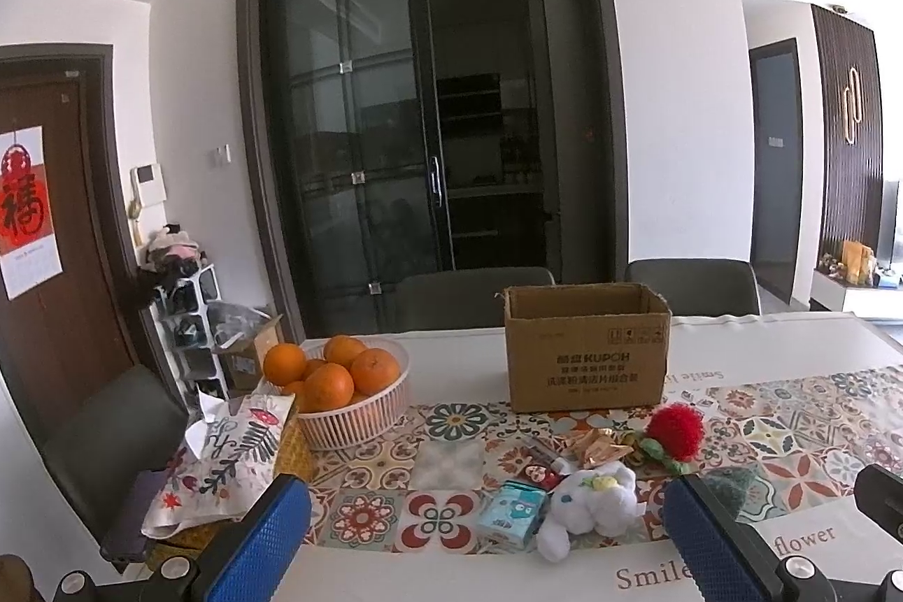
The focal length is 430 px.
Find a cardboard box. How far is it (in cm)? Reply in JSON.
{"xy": [582, 345], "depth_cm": 57.4}
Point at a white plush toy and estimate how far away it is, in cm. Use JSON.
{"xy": [590, 499], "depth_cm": 40.5}
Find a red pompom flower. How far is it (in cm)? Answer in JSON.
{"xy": [676, 427], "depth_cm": 47.8}
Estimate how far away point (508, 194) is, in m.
1.92
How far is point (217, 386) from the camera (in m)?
1.79
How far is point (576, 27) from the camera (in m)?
1.43
